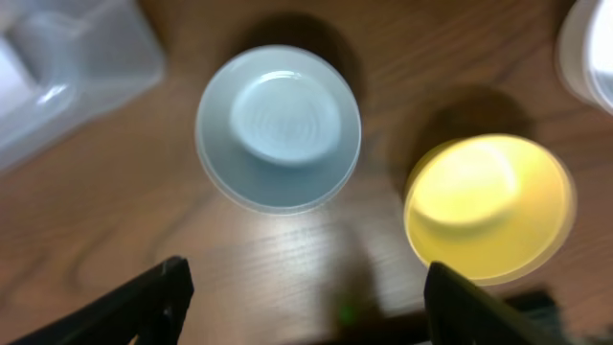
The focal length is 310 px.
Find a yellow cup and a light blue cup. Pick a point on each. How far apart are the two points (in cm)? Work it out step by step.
Yellow cup: pixel (490, 205), depth ~ 27.3 cm
Light blue cup: pixel (280, 127), depth ~ 26.9 cm
Offset in the image plane ~ 19.8 cm
Depth offset = 27.3 - 26.9 = 0.4 cm
Straight-line distance = sqrt(offset in the image plane**2 + depth offset**2) = sqrt(19.8**2 + 0.4**2) = 19.8 cm
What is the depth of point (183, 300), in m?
0.092
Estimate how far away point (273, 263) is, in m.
0.306
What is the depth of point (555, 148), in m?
0.257
